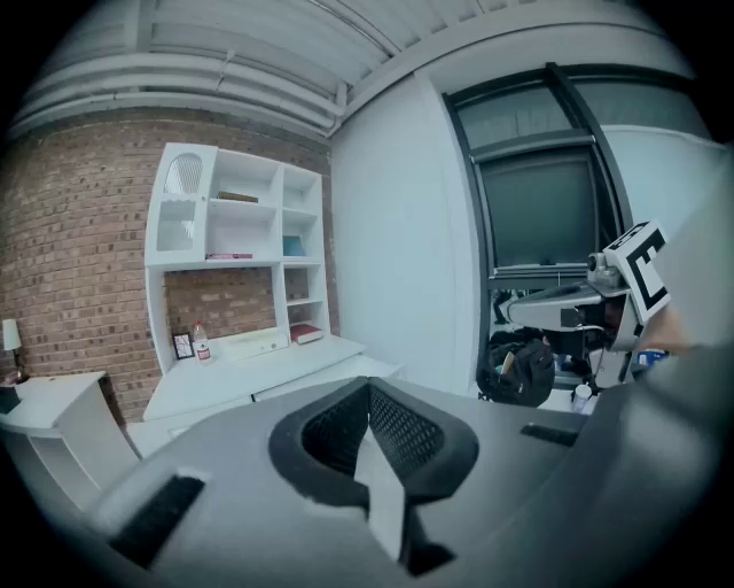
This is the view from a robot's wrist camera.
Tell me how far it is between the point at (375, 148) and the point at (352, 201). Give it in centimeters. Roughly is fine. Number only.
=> 47
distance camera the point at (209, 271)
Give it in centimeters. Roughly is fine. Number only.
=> 88
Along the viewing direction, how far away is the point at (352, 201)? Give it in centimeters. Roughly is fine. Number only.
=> 136
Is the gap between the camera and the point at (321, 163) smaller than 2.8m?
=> Yes.
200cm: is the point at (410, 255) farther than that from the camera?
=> No.
